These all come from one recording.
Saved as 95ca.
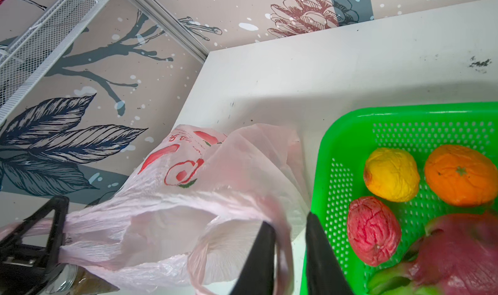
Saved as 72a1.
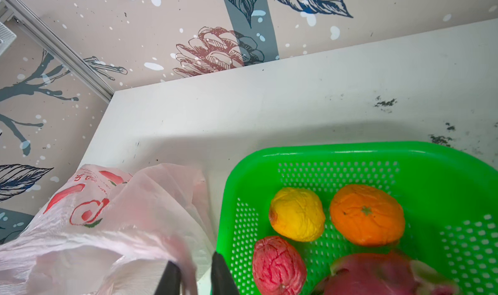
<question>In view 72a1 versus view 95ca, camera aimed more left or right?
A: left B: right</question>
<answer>B</answer>
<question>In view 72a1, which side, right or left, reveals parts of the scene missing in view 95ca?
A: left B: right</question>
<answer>B</answer>
